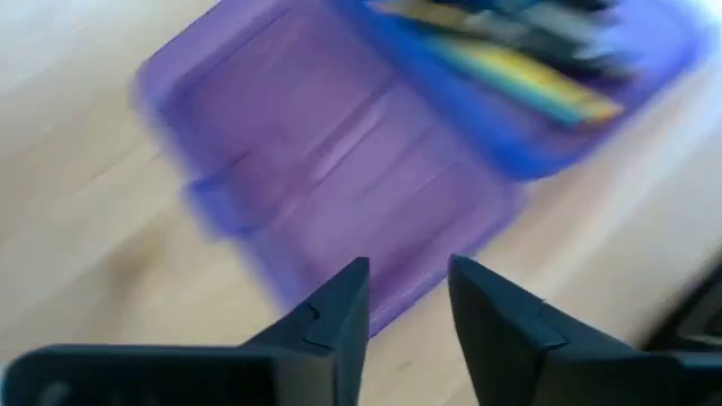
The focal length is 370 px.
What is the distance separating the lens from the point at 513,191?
23.1 cm

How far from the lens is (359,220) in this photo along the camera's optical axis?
0.224 meters

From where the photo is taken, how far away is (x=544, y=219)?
0.746 feet

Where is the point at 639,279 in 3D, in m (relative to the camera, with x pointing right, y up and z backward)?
(0.166, -0.044, -0.218)

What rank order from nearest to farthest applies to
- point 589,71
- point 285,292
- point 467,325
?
point 467,325 → point 285,292 → point 589,71

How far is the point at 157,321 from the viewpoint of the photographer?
20.7 centimetres

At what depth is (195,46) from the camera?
260 millimetres

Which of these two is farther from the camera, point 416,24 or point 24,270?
point 416,24

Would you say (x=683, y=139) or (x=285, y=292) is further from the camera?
(x=683, y=139)

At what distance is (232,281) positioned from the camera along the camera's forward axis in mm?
214

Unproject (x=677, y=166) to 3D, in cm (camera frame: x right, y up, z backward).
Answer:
(20.7, 2.7, -23.9)

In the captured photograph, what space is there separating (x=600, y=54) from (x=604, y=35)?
15mm

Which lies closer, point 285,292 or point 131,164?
point 285,292

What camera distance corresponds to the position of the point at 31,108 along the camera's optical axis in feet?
0.801

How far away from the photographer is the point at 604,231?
22.6 centimetres

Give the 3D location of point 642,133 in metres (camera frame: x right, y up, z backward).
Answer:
(0.189, 0.050, -0.245)

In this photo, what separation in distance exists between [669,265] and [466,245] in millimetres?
125

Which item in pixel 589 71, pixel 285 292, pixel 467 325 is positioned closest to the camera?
pixel 467 325

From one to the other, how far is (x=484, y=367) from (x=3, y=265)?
0.275 metres

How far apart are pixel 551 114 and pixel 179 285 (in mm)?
260

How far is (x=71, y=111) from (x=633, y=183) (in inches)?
14.82

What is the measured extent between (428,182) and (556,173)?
0.085m

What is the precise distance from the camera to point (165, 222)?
0.223 metres
